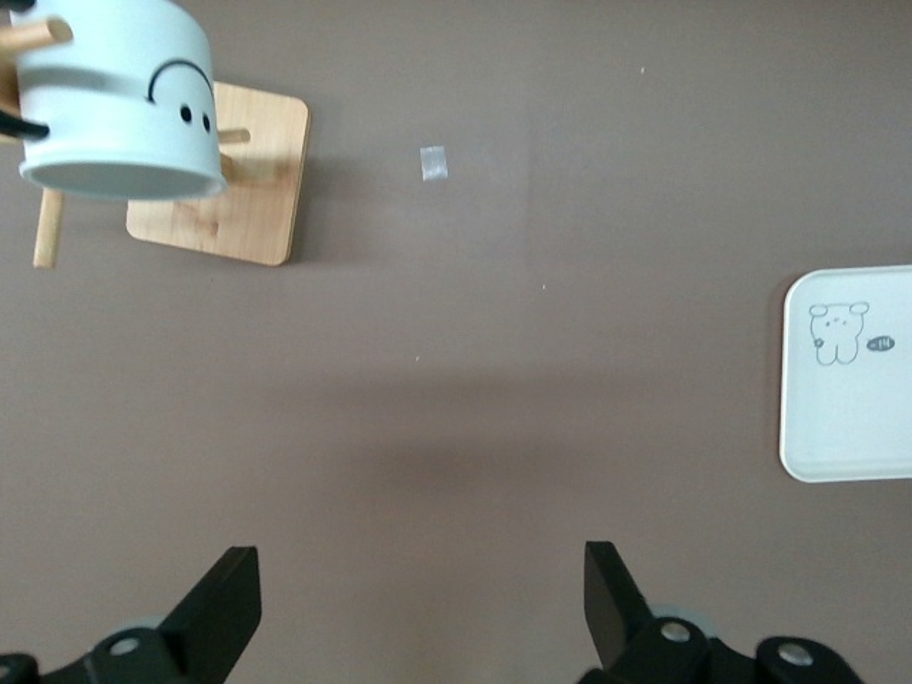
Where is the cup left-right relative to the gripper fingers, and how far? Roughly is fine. 15 centimeters to the left
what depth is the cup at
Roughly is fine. 26 centimeters
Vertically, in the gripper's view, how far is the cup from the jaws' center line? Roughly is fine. 16 centimeters up
